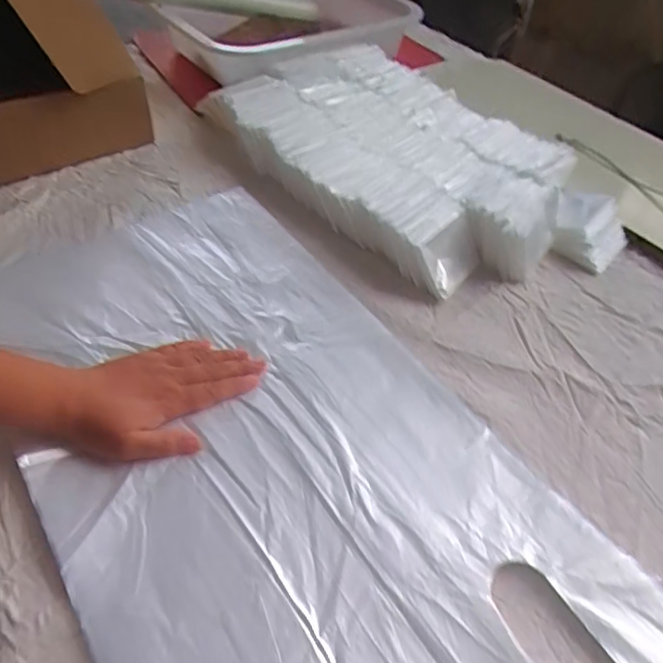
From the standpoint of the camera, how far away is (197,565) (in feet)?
1.150

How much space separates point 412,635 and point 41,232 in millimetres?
502

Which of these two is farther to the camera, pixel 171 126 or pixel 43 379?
pixel 171 126

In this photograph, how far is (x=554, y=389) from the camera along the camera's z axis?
0.479 m

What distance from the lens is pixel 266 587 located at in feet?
1.137

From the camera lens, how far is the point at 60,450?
15.55 inches

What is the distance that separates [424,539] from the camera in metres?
0.374

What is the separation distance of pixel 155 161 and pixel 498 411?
0.486 m

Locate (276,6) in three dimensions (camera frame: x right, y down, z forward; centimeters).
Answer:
(-9.2, -53.9, 89.9)

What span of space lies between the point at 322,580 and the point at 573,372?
293 mm

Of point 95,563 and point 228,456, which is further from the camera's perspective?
point 228,456

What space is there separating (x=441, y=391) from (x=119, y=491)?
26.2 centimetres

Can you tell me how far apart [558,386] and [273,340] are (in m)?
0.256

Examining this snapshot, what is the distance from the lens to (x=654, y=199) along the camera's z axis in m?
0.674

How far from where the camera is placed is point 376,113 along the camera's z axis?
663 mm

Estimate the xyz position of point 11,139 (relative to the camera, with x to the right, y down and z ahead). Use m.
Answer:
(-0.435, -0.262, 0.738)

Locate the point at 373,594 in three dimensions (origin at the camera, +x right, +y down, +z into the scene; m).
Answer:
(0.027, 0.169, 0.349)

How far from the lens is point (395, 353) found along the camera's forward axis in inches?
18.77

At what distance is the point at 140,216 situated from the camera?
22.10 inches

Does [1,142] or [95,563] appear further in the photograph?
[1,142]

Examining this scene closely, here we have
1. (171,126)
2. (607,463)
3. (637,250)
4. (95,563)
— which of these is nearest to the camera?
(95,563)

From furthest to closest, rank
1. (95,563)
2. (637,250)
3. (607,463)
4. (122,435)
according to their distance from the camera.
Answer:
(637,250) > (607,463) > (122,435) > (95,563)

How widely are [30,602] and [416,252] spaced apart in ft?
1.353
